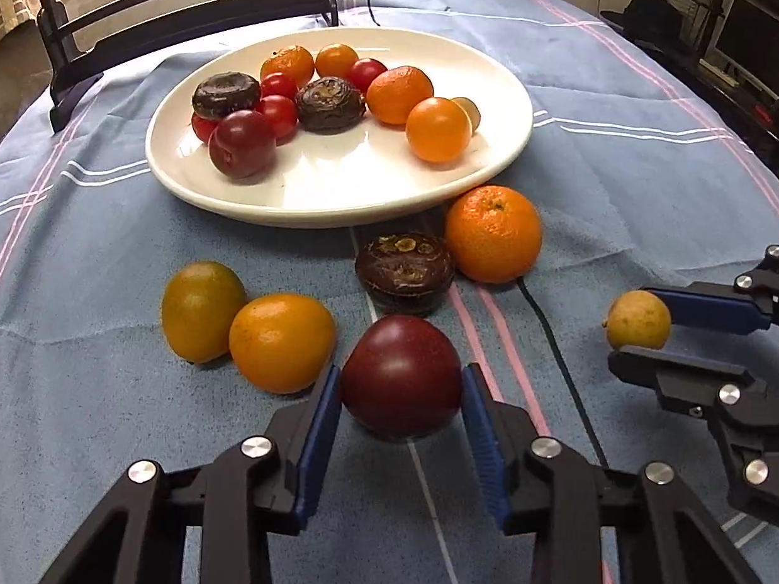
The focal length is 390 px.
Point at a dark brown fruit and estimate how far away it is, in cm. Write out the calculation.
Location: (406, 272)
Edges: (356, 273), (453, 273)
Apparent size = 453 - 356 = 97 px
Actual size ~ 4.0 cm
Distance from the camera = focal length * actual size / apparent size = 390 * 4.0 / 97 = 16.1 cm
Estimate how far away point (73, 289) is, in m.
0.16
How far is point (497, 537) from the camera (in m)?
0.11
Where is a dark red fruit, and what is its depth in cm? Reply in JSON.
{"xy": [403, 369], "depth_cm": 11.3}
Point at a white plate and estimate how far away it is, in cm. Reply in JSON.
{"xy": [361, 173], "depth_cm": 21.5}
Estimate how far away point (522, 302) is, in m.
0.17
